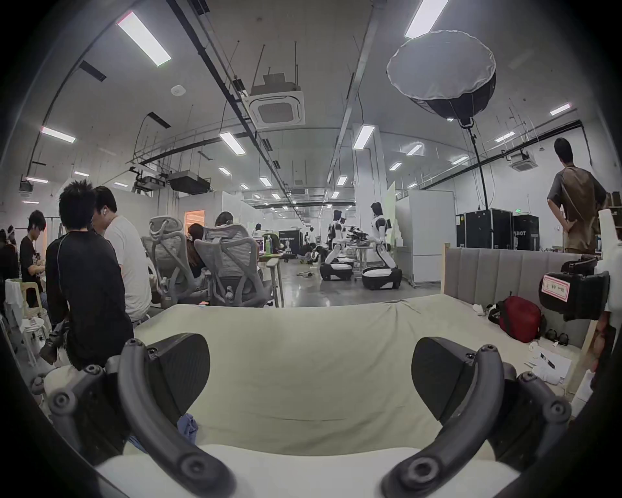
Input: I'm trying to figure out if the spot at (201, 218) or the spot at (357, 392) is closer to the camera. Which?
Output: The spot at (357, 392) is in front.
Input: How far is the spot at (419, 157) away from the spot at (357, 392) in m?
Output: The distance is about 7.84 metres.
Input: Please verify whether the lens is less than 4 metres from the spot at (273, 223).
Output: no
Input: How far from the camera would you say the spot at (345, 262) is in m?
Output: The camera is 4.29 metres from the spot at (345, 262).
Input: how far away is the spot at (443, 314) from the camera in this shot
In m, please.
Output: I'd estimate 0.80 metres.
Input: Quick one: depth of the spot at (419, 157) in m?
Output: 5.82 metres, roughly.
